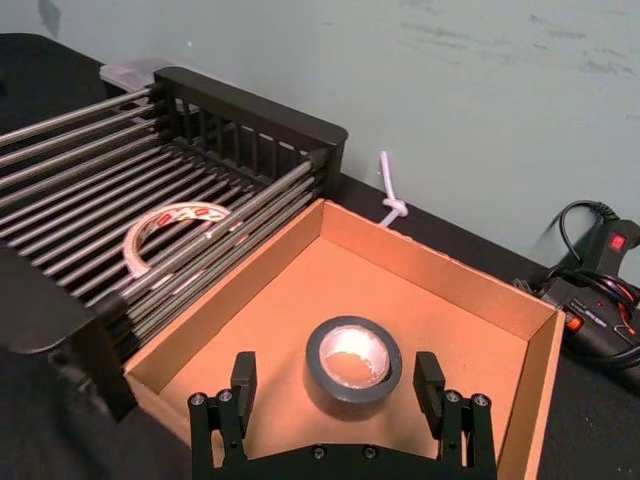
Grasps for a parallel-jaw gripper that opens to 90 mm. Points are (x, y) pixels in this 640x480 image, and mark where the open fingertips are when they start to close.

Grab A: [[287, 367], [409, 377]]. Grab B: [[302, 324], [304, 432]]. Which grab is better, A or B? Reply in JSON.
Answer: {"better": "A", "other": "slips"}

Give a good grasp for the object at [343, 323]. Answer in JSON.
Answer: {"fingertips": [[288, 354], [411, 393]]}

